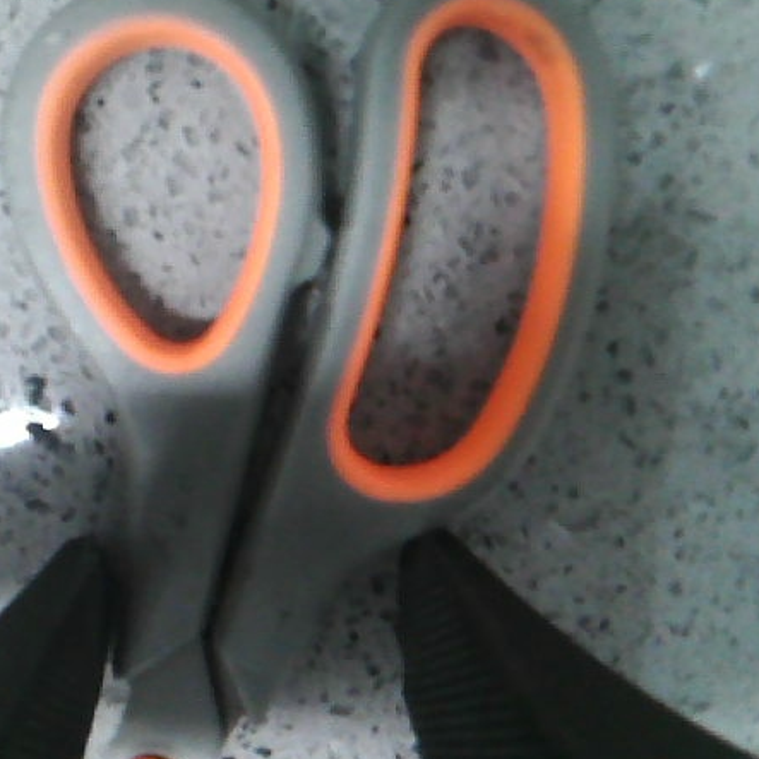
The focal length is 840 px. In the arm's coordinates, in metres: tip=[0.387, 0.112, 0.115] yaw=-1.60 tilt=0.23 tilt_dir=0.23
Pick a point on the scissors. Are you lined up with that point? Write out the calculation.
Scissors: at (213, 591)
Where the gripper would land: (268, 595)
Offset right in the picture ~ -0.007 m
Offset up in the picture ~ 0.002 m
Picture right, in the arm's axes = (cos(yaw), sin(yaw)) = (cos(-1.60), sin(-1.60)) = (-0.029, -1.000)
Picture up, in the arm's axes = (-sin(yaw), cos(yaw)) = (1.000, -0.029)
Move = offset right * picture right + offset up * picture up = -0.007 * (-0.029, -1.000) + 0.002 * (1.000, -0.029) = (0.002, 0.007) m
Target = tip + move = (0.387, 0.112) + (0.002, 0.007) = (0.389, 0.119) m
Length of the move = sqrt(0.002**2 + 0.007**2) = 0.007 m
Lined up (within 0.02 m)? 0.007 < 0.02, so yes
